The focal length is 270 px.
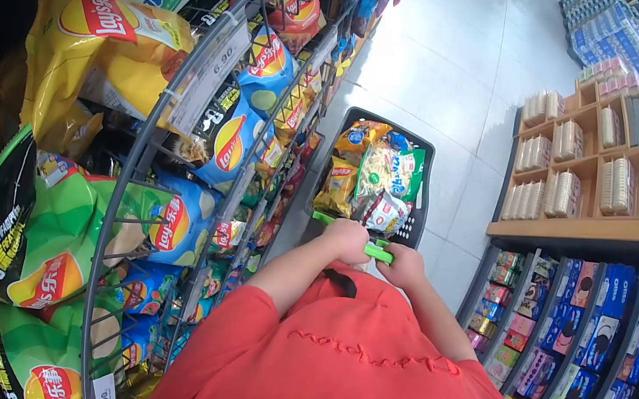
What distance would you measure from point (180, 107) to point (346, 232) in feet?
1.403

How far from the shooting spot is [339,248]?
52.5 cm

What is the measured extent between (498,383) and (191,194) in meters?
1.457

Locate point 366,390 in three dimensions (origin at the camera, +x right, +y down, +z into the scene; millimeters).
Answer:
(42, 179, 204)

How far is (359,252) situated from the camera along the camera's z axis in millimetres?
556

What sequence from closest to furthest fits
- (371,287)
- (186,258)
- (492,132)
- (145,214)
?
1. (145,214)
2. (186,258)
3. (371,287)
4. (492,132)

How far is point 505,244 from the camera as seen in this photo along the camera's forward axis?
1300mm

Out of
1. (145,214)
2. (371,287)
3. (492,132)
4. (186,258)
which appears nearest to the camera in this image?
(145,214)

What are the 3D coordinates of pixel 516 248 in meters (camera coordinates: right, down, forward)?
(1.116, 0.249, 1.202)

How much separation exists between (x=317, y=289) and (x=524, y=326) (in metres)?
1.160

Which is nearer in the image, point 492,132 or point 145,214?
point 145,214

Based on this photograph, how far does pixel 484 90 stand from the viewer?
157.2cm

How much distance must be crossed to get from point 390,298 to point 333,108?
4.008 feet

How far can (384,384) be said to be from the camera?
0.214m

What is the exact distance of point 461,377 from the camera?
23.8cm

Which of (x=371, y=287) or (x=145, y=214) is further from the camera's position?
(x=371, y=287)

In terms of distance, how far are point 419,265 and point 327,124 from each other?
1032 mm

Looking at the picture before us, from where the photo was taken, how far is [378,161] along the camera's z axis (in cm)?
89.3

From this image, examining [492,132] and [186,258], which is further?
[492,132]

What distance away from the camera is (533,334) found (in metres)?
0.830

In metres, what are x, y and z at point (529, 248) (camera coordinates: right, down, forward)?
(1.150, 0.238, 1.125)

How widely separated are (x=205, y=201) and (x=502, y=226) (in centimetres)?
156.9

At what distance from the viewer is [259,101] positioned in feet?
1.444
